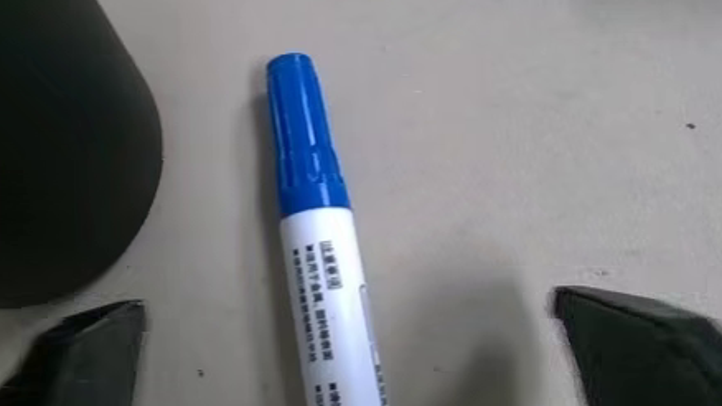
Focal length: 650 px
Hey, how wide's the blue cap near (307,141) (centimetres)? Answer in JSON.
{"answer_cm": 1.1}

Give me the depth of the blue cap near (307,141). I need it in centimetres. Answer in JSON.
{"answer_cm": 12.1}

